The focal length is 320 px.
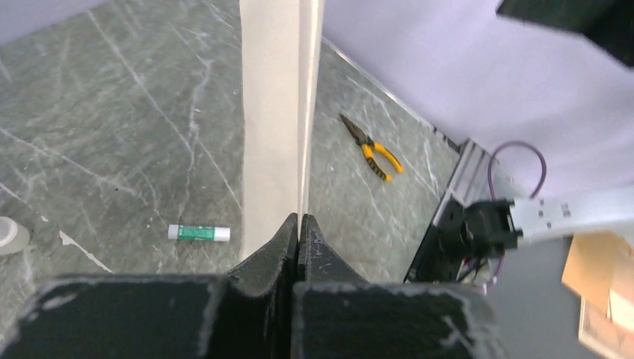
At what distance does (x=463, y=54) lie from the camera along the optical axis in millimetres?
640

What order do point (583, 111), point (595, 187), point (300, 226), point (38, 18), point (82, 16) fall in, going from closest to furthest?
point (300, 226) < point (38, 18) < point (82, 16) < point (583, 111) < point (595, 187)

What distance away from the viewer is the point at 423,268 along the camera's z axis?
562mm

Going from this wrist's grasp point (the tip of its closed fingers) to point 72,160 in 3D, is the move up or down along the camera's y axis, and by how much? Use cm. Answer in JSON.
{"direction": "up", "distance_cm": 4.6}

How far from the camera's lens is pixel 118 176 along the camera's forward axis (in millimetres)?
451

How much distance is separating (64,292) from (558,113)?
78.0cm

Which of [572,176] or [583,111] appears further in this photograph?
[572,176]

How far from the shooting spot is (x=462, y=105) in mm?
714

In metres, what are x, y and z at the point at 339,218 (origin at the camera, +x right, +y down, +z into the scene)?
(0.040, 0.063, 0.551)

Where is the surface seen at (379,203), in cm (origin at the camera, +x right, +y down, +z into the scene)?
(11.6, 4.1, 59.5)

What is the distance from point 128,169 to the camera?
0.46 meters

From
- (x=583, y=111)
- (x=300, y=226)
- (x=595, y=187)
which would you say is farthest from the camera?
(x=595, y=187)

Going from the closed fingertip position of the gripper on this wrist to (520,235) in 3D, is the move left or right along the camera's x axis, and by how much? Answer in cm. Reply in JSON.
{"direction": "right", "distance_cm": 29.5}

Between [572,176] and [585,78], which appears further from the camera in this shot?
[572,176]

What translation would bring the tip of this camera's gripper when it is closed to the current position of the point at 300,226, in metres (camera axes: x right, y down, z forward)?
(0.000, 0.000, -0.025)

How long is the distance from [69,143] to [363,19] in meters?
0.60

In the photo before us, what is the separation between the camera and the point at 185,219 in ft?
1.51

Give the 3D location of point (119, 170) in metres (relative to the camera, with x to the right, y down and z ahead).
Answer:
(-0.279, -0.015, 0.454)

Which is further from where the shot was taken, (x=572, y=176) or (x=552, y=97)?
(x=572, y=176)

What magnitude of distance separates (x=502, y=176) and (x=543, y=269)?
0.22 meters

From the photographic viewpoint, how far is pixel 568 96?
59.2cm

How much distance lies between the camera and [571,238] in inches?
29.57

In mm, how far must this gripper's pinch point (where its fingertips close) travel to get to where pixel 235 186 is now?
378

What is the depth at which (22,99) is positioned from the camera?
1.466 ft

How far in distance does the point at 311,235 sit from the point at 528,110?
70.6 cm

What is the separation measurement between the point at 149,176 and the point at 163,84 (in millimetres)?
170

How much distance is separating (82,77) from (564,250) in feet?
3.29
